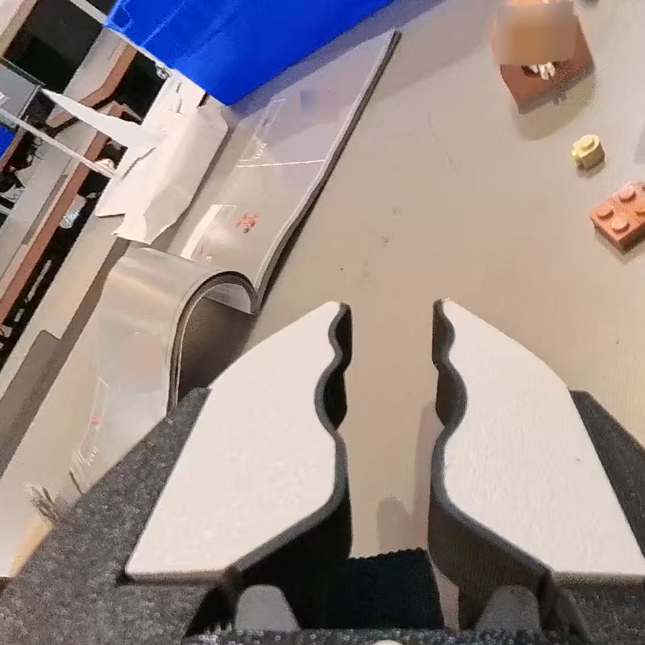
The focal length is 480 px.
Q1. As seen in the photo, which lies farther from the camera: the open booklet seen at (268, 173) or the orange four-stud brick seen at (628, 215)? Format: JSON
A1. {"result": "open booklet"}

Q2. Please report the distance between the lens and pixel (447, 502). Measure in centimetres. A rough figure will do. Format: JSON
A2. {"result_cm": 7}

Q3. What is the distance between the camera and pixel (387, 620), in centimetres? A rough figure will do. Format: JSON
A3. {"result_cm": 14}

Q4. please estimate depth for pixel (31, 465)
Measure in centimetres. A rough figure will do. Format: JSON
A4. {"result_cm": 42}

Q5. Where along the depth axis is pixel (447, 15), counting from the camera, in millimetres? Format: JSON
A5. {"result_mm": 273}

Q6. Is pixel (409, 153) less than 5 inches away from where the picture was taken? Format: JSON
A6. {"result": false}

